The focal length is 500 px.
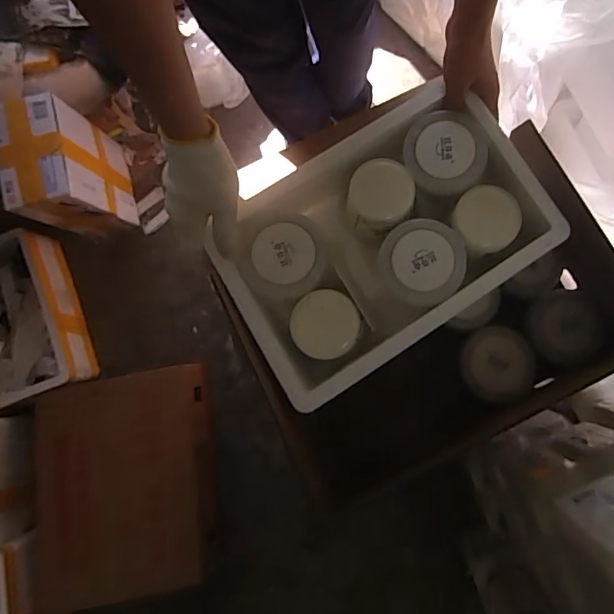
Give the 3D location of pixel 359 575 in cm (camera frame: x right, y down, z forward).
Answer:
(12.3, 53.9, 111.8)

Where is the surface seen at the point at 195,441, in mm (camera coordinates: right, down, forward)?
(-205, 250, 1077)

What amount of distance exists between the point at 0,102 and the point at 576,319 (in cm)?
102.5

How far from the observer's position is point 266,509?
1138 millimetres

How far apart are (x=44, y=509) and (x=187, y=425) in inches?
10.86

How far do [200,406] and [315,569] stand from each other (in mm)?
408

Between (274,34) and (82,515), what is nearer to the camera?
(274,34)

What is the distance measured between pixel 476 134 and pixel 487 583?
2.400 feet

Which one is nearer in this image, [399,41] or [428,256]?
[428,256]

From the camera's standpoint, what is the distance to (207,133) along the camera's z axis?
18.63 inches

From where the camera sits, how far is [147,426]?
110.5 cm

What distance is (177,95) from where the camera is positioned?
448 mm

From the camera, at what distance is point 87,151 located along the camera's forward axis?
3.346 feet

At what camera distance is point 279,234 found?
0.54 metres

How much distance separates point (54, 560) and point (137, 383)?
12.44 inches

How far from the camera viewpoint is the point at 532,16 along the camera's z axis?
60.2 centimetres

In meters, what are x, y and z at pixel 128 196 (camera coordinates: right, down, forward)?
(-0.393, -0.264, 1.183)

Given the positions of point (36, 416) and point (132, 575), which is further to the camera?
point (36, 416)

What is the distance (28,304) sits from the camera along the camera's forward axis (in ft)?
3.74

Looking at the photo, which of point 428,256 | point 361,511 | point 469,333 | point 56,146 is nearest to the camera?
point 428,256

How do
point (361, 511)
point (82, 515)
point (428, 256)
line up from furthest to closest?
1. point (361, 511)
2. point (82, 515)
3. point (428, 256)

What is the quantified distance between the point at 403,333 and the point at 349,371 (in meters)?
0.07

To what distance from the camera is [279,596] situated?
1.10m
